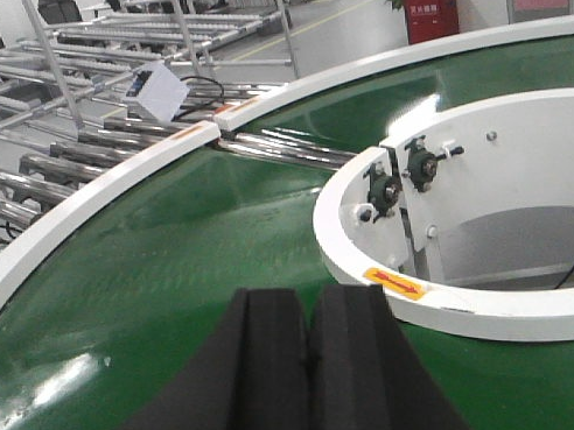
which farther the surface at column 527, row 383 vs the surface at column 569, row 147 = the surface at column 569, row 147
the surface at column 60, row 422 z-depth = 25.8 inches
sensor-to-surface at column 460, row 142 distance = 41.5 inches
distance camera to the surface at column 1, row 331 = 33.5 inches
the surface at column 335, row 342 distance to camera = 4.0 inches
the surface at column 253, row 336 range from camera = 4.1 inches
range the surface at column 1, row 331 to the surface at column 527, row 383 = 27.7 inches
